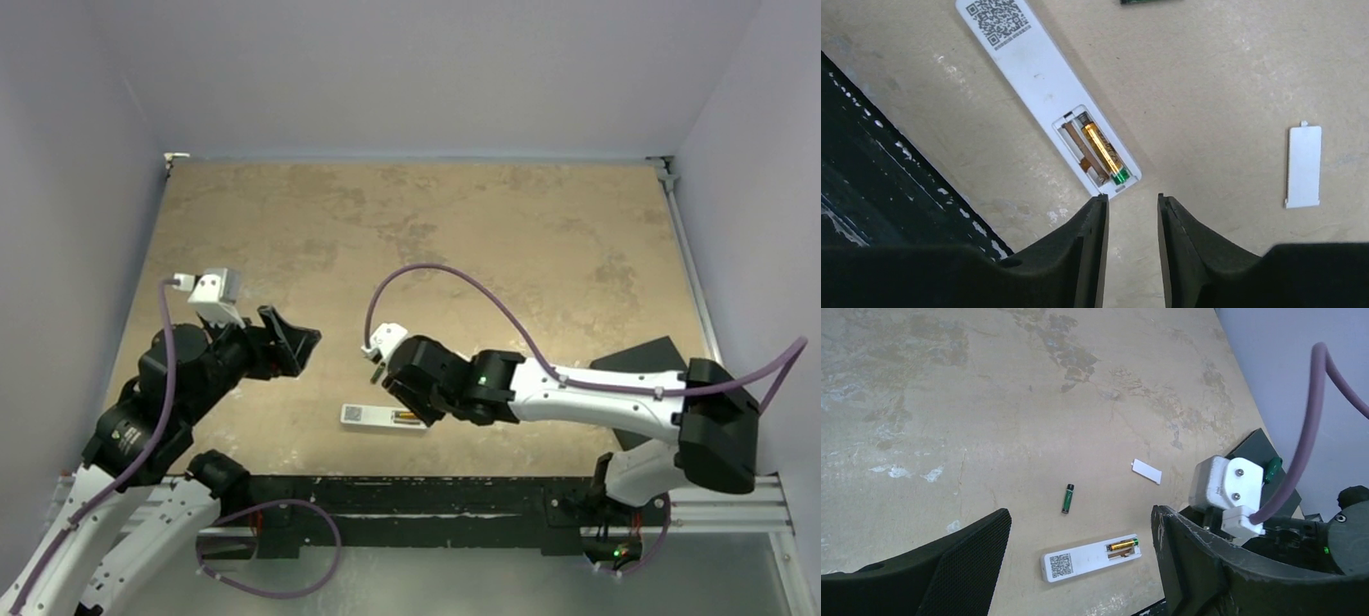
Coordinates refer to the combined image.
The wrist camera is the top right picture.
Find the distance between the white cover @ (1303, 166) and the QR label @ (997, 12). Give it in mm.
Around 227 mm
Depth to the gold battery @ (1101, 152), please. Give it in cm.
Around 20.8 cm
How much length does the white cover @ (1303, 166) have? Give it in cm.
Around 6.4 cm
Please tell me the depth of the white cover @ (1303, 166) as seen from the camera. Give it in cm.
Around 24.4 cm
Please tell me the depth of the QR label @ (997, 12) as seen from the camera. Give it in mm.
Around 189 mm
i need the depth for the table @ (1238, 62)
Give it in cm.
Around 22.9 cm
